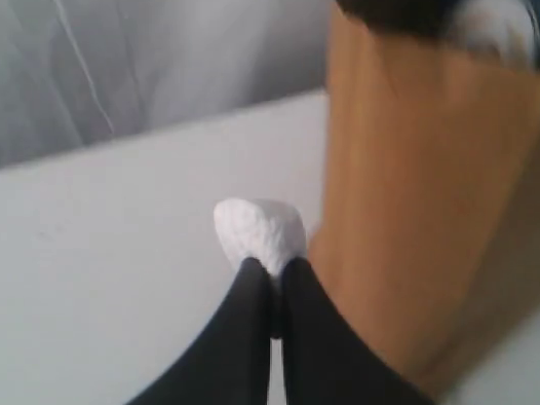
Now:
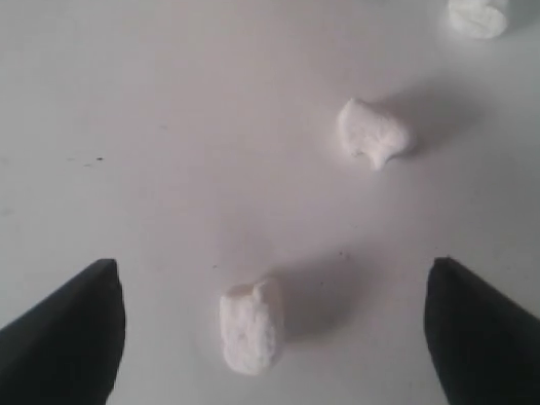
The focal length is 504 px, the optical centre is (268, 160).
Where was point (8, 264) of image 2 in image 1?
out of view
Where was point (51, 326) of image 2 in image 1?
on the gripper
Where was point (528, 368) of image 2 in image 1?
on the gripper
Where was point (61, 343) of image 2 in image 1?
on the gripper
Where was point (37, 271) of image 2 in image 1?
out of view
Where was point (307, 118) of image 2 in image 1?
out of view
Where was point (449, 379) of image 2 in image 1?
on the gripper
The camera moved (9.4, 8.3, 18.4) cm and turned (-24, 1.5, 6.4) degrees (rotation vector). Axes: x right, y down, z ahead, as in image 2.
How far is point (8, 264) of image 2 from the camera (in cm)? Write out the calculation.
Match in image 1: out of view, so can't triangulate
Depth ≈ 19.0 cm
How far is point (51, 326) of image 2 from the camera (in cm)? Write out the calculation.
Match in image 1: it moves with the camera, so can't triangulate
Depth ≈ 8.6 cm
